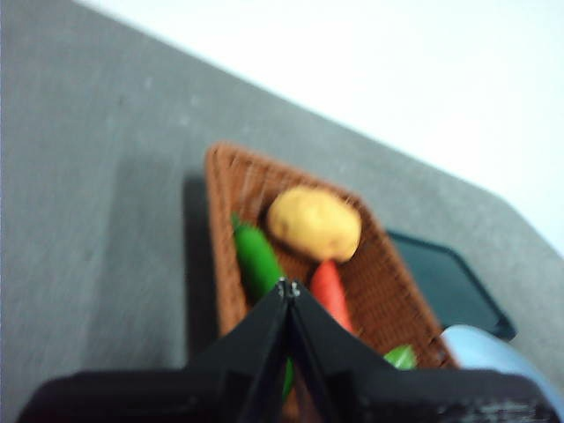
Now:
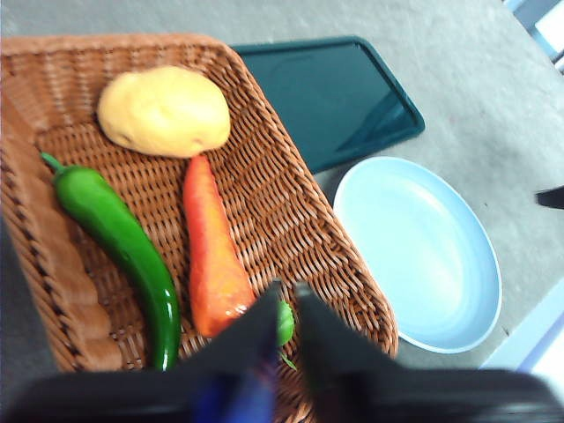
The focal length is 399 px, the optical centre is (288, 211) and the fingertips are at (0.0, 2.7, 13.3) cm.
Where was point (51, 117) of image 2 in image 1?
[233, 206]
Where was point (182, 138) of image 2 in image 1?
[325, 236]
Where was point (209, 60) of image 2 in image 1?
[349, 203]
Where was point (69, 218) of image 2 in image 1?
[235, 259]
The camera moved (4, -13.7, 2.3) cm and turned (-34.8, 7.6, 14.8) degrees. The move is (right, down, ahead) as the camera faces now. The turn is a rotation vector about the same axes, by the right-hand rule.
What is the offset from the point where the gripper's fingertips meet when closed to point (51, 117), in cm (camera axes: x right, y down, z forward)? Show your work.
In image 1: (233, 206)
Lens distortion: small
With the camera's turn undone = (233, 206) rotated by (34.8, -7.6, -14.8) degrees = (122, -47)
Disparity in y = -47 - 117 = -164 px
Pixels from centre = -47 - 211 = -258 px
Depth = (focal length × move down - pixels from centre × move ahead) / disparity = (399 × (-13.7) - (-258) × 2.3) / (-164) = (-5466.3 - (-593.4)) / (-164) = -4872.9 / (-164) = 29.7 cm
Right of the camera ≈ -17.4 cm
Down from the camera ≈ -7.0 cm
From the fingertips = (right, down, depth) - fingertips = (-17.4, -7.0, 29.7) - (0.0, 2.7, 13.3) = (-17.4, -9.7, 16.4) cm
If I closed now, would that point be between the fingertips? no
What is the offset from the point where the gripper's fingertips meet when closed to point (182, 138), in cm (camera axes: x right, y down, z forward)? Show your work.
In image 1: (325, 236)
Lens distortion: small
With the camera's turn undone = (325, 236) rotated by (34.8, -7.6, -14.8) degrees = (243, -33)
Disparity in y = -33 - 138 = -171 px
Pixels from centre = -33 - 211 = -244 px
Depth = (focal length × move down - pixels from centre × move ahead) / disparity = (399 × (-13.7) - (-244) × 2.3) / (-171) = (-5466.3 - (-561.2)) / (-171) = -4905.1 / (-171) = 28.7 cm
Right of the camera = (x - centre x) × depth / focal length = (182 - 288) × 28.7 / 399 = -7.6 cm
Down from the camera = (y - centre y) × depth / focal length = (138 - 211) × 28.7 / 399 = -5.3 cm
From the fingertips = (right, down, depth) - fingertips = (-7.6, -5.3, 28.7) - (0.0, 2.7, 13.3) = (-7.6, -8.0, 15.4) cm
If I closed now, would that point be between the fingertips? no
